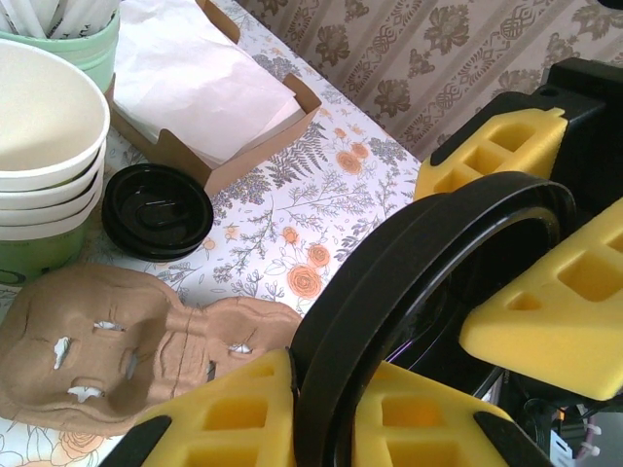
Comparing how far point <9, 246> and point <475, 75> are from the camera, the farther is point <475, 75>.
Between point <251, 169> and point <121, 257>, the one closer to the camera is point <121, 257>.
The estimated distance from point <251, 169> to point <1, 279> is 26.0 cm.
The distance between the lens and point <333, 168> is 51.9 cm.
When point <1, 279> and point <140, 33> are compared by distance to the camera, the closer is point <1, 279>.
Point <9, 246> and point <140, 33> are 29.6 cm apart.
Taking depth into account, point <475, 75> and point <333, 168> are 28.3 cm apart.
